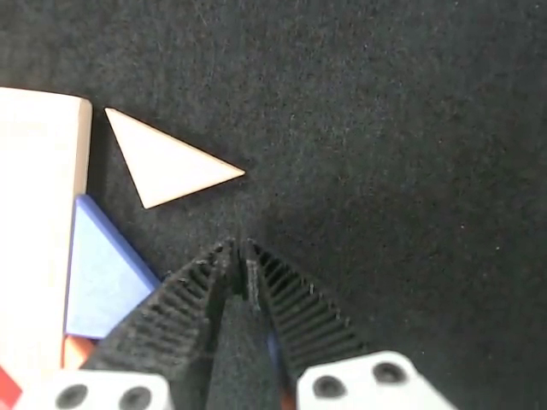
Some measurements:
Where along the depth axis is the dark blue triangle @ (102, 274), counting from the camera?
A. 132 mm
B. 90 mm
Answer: A. 132 mm
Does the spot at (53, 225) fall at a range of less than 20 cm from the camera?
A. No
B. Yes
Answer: B. Yes
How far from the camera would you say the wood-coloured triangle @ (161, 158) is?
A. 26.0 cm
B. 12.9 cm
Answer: B. 12.9 cm
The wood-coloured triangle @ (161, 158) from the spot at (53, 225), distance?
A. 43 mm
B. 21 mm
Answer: A. 43 mm
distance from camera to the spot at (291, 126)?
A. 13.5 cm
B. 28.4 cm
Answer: A. 13.5 cm
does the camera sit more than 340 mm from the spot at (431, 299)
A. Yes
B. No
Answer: B. No
